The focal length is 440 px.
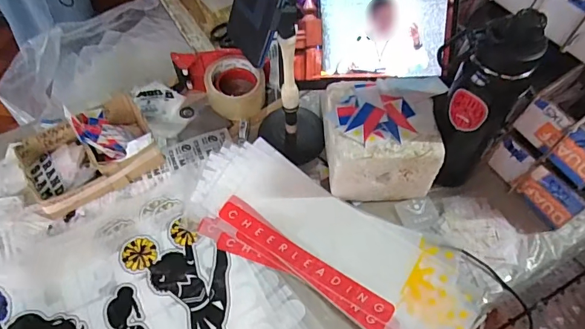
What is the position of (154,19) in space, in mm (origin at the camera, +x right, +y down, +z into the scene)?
(-350, -368, 1102)

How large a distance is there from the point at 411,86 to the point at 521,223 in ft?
0.876

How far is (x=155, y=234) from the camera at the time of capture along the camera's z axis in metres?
0.629

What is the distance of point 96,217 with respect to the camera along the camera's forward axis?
25.44 inches

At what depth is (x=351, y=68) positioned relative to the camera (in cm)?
64.6

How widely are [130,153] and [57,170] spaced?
0.114 m

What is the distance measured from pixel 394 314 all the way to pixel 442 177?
8.28 inches

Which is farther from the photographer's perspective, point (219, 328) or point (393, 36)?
point (393, 36)

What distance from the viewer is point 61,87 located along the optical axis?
105.7cm

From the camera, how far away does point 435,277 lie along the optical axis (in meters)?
0.590

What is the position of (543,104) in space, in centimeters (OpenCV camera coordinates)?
(32.7, -7.8, 56.7)

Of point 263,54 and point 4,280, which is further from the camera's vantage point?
point 4,280

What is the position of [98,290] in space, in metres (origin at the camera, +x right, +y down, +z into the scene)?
(-0.261, 0.169, 0.585)

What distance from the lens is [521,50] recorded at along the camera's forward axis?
45.6 centimetres

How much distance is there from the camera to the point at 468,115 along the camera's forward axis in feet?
1.774

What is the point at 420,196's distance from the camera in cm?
65.3

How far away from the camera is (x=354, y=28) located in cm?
62.7

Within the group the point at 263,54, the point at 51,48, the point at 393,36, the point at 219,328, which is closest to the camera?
the point at 263,54

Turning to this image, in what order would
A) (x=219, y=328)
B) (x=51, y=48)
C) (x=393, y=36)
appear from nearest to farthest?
(x=219, y=328), (x=393, y=36), (x=51, y=48)

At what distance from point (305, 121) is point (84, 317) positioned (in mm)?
427

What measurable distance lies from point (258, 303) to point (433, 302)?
228 mm

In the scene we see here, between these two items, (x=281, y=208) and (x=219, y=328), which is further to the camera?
(x=281, y=208)

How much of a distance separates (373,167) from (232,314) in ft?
0.876
